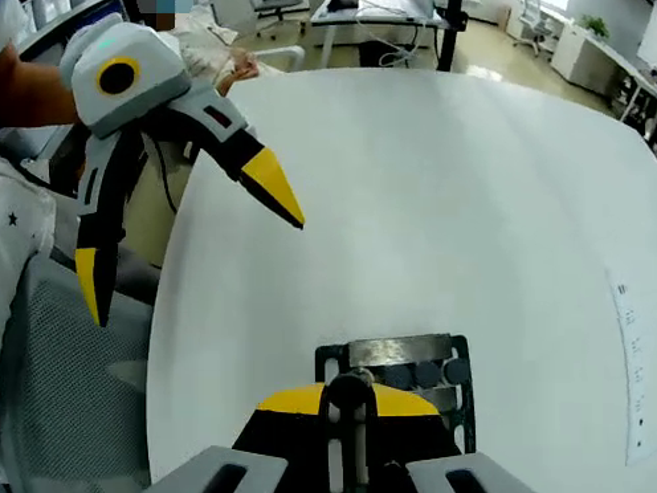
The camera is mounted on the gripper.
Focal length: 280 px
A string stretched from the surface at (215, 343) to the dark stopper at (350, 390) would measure 0.18 metres.
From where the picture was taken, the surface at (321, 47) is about 2.05 metres away.
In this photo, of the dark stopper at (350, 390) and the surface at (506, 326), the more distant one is the surface at (506, 326).
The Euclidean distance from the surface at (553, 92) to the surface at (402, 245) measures 3.12 metres.
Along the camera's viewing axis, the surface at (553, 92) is 1.84 metres out.
